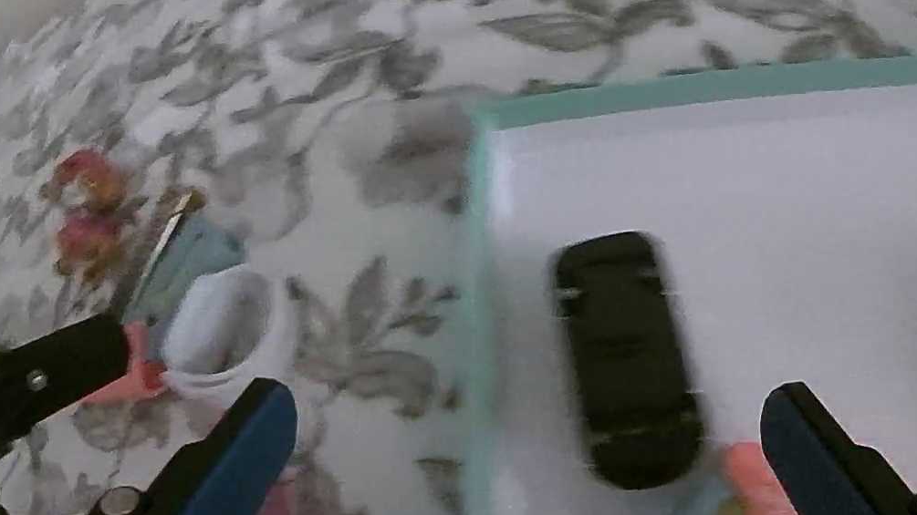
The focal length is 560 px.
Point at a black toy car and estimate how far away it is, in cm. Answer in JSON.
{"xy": [638, 405], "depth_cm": 14.5}
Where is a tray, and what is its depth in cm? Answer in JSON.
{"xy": [825, 211], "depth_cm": 18.0}
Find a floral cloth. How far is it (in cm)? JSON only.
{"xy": [293, 67], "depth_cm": 27.2}
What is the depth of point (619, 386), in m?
0.148
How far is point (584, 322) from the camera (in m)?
0.157
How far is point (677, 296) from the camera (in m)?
0.180
